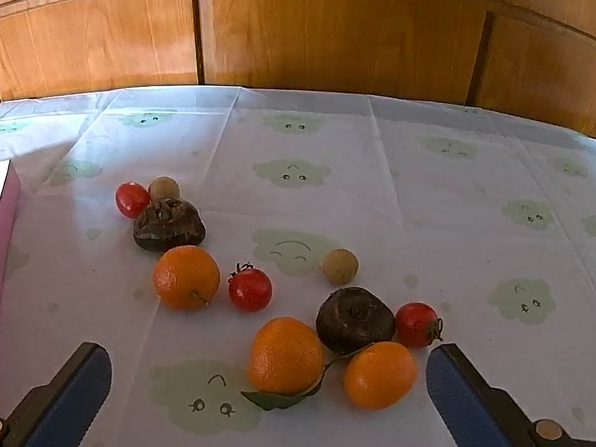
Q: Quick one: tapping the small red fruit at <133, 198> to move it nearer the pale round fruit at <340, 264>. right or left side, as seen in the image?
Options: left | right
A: left
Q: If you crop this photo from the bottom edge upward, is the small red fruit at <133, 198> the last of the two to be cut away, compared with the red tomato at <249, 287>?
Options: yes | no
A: yes
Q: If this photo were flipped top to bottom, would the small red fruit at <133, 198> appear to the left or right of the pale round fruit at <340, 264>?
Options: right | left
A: left
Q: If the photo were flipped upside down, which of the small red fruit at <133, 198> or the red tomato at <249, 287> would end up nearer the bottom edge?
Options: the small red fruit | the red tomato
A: the small red fruit
